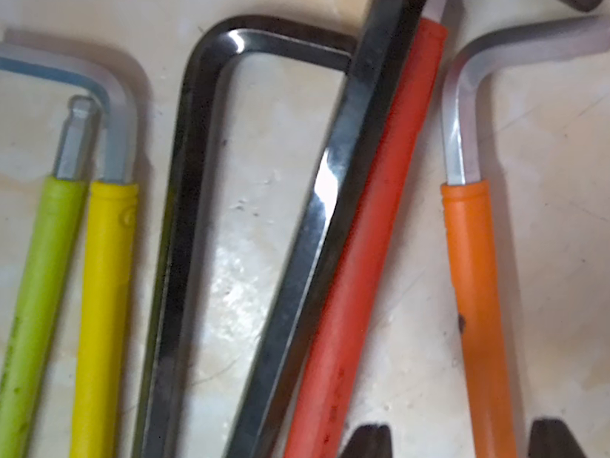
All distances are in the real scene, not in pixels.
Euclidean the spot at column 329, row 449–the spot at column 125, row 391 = 2.2in.
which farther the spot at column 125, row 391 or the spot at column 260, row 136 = The spot at column 125, row 391.
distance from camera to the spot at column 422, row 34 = 4.1in.
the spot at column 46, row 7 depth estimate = 5.5in.
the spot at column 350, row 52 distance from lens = 4.5in.
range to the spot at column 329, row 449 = 5.1in.
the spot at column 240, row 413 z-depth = 5.1in.
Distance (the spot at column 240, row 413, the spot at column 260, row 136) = 2.4in.
